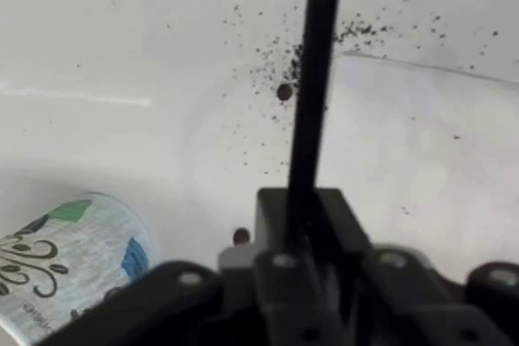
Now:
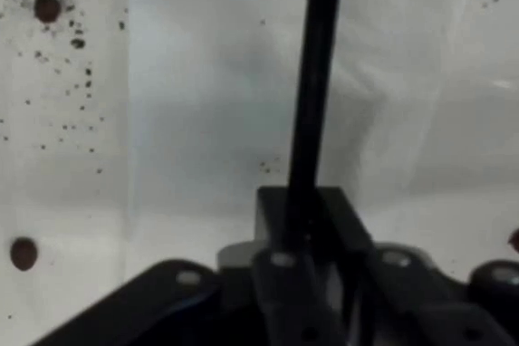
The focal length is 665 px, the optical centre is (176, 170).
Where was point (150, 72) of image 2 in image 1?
[339, 138]
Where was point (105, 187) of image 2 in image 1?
hidden
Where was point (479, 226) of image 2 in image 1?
out of view
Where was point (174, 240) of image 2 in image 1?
hidden
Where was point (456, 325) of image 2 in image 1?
on the gripper
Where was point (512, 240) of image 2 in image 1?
out of view
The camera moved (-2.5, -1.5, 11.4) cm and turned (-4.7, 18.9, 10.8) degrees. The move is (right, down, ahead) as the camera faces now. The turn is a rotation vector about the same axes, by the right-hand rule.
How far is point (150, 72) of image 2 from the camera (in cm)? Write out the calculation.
Match in image 1: (339, 138)
Lens distortion: small
Corrected for the turn = (339, 138) rotated by (4.7, -18.9, -10.8) degrees = (104, 75)
Shift in x = 104 − 150 = -46 px
Pixels from centre = 104 − 176 = -72 px
Depth = (focal length × move right − pixels from centre × move ahead) ÷ shift = (665 × (-2.5) − (-72) × 11.4) ÷ (-46) = (-1662.5 − (-820.8)) ÷ (-46) = -841.7 ÷ (-46) = 18.3 cm
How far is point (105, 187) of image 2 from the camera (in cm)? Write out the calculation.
Match in image 1: hidden, so can't triangulate
Depth by eye ≈ 19.3 cm
